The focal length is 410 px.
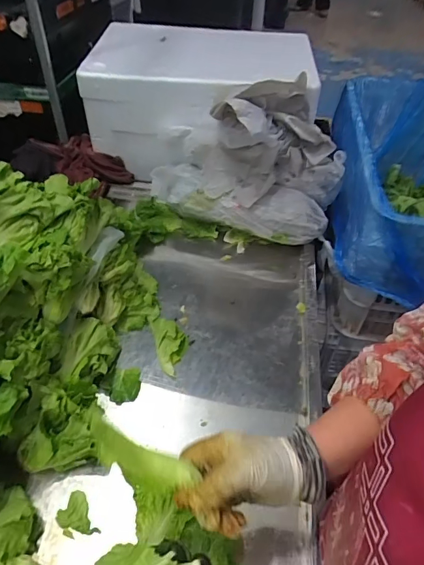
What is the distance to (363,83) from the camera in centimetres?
99.5

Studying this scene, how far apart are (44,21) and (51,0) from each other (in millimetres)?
48

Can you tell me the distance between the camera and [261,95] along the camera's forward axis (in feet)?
2.353

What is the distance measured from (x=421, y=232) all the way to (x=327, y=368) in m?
0.434

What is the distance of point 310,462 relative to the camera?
0.354m

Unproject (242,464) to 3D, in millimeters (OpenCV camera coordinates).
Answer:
(25, 150, 337)

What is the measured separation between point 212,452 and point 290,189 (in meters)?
0.528

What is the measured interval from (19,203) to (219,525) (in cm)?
44.8

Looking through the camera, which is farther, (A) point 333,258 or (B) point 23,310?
(A) point 333,258

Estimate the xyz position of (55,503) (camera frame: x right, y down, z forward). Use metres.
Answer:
(-0.185, 0.261, 0.481)

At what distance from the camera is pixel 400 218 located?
0.640m

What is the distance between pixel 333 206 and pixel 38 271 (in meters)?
0.594

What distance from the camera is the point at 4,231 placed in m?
0.505

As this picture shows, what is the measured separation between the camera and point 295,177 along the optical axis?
0.762 metres

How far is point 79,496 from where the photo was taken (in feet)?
1.574

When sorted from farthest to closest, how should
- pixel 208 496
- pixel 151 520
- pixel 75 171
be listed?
1. pixel 75 171
2. pixel 151 520
3. pixel 208 496

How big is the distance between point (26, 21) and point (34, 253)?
0.465 meters

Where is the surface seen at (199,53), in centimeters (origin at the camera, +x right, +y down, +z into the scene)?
(-3.2, -58.2, 104.0)

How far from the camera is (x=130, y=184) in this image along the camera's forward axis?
90.1 centimetres

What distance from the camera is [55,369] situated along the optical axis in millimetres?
513

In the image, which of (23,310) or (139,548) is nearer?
(139,548)

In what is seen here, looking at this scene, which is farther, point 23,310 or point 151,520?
point 23,310

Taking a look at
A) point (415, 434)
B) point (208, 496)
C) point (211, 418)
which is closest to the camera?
point (415, 434)
